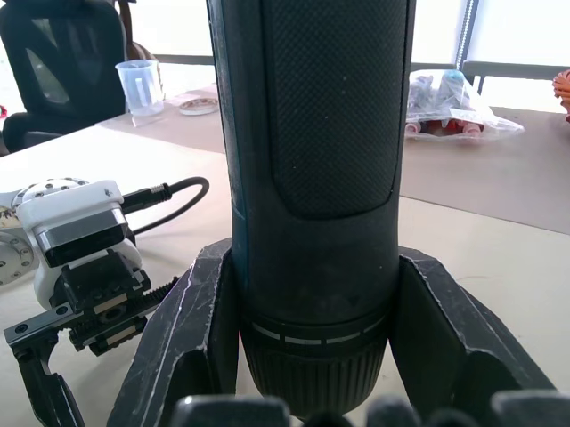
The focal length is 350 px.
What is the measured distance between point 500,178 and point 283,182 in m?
0.445

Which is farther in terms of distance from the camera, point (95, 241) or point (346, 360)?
point (95, 241)

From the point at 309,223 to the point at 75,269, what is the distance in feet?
0.588

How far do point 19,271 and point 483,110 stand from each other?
56.5cm

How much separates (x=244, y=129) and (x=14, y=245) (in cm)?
27.0

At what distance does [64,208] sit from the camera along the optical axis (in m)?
0.172

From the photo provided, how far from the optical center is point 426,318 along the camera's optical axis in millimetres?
68

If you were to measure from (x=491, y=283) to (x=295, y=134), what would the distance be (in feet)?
0.889

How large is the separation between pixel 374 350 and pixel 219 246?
4.4 centimetres

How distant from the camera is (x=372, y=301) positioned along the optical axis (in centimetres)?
7.5

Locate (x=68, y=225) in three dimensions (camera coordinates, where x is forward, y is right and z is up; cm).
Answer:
(17.2, -10.8, -0.8)

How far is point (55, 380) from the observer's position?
17.1 cm

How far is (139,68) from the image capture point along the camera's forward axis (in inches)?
27.38

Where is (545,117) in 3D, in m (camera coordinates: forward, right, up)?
(0.595, 0.448, 0.158)

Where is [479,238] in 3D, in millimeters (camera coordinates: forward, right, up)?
(318, 178, -27)

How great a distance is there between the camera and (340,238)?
0.221 feet

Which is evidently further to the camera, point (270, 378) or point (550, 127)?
point (550, 127)

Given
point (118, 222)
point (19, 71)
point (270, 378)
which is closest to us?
point (270, 378)

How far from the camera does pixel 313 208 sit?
6.5 centimetres

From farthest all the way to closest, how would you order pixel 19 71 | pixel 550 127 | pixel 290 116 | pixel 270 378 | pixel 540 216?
pixel 19 71
pixel 550 127
pixel 540 216
pixel 270 378
pixel 290 116

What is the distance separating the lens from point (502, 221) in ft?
1.120

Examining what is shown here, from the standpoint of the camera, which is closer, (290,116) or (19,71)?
(290,116)

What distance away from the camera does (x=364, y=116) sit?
0.062 m
